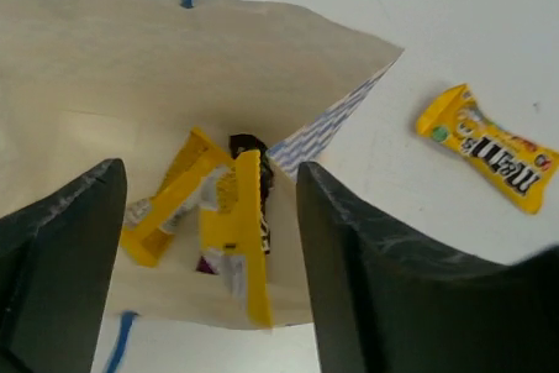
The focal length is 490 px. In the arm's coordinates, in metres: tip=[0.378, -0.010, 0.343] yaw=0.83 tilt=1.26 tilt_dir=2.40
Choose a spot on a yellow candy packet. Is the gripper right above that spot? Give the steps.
Yellow candy packet: pixel (520, 167)
Spot straight below the gripper: (222, 261)
Error right in the picture ≈ 0.273 m
Error up in the picture ≈ 0.081 m
Picture right, in the arm's axes = (cos(yaw), sin(yaw)) = (cos(0.83), sin(0.83)) = (0.675, 0.738)
Picture up, in the arm's axes = (-sin(yaw), cos(yaw)) = (-0.738, 0.675)
Move = error right × picture right + error up × picture up = 0.273 × (0.675, 0.738) + 0.081 × (-0.738, 0.675) = (0.124, 0.256) m
Goal = tip + move = (0.378, -0.010) + (0.124, 0.256) = (0.502, 0.246) m
Length of the move = √(0.124² + 0.256²) = 0.284 m
Lined up (within 0.02 m)? 0.284 ≥ 0.02, so no
